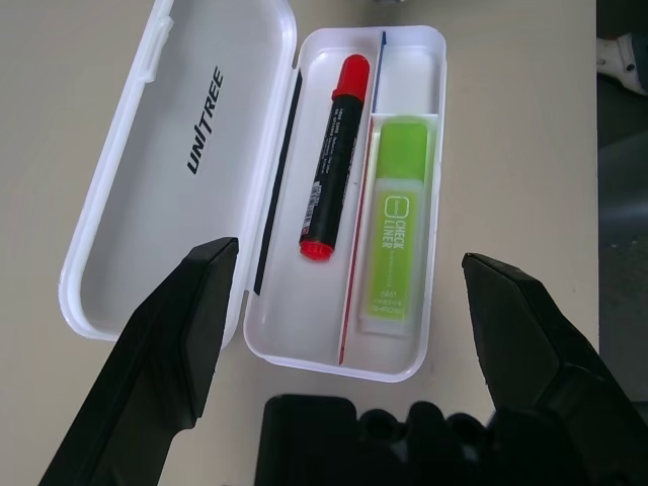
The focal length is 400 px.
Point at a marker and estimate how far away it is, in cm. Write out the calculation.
Position in the image: (320, 227)
Edge pixels: (320, 153), (350, 160)
Size in pixels = √((350 − 320)² + (160 − 153)²) = 31 px
True size ≈ 1.7 cm
Depth = focal length × true size / size in pixels = 400 × 1.7 / 31 = 21.9 cm
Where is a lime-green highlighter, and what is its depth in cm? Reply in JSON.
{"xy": [392, 293], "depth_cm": 18.8}
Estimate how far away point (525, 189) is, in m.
0.203
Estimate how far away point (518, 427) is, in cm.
6.1
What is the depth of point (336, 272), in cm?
20.3
